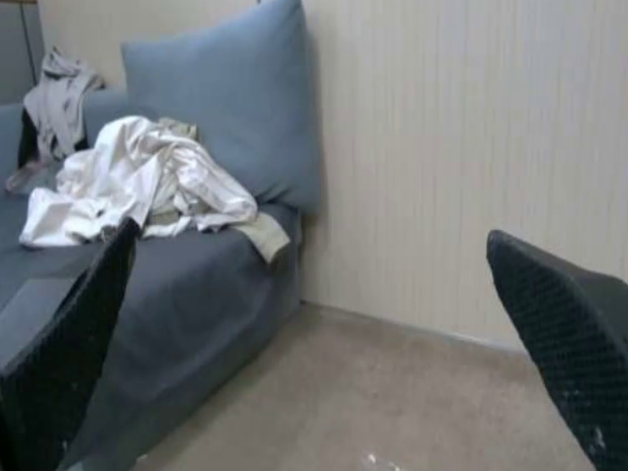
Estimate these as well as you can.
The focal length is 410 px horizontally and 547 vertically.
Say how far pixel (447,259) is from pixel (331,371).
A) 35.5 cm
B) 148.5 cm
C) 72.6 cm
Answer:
A
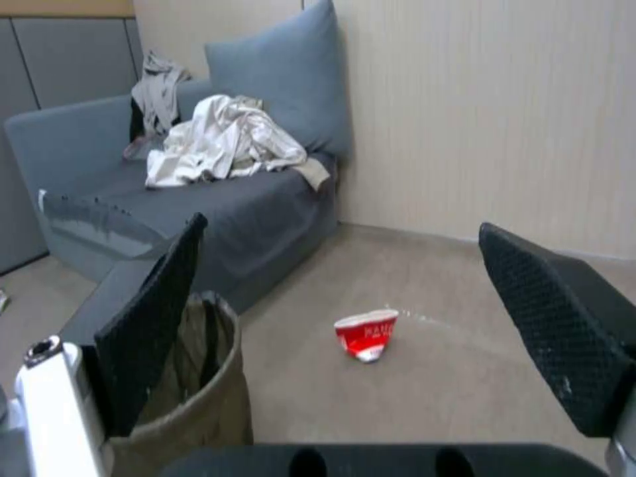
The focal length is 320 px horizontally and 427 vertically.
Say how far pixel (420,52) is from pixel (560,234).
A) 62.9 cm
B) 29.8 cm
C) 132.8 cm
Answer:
A
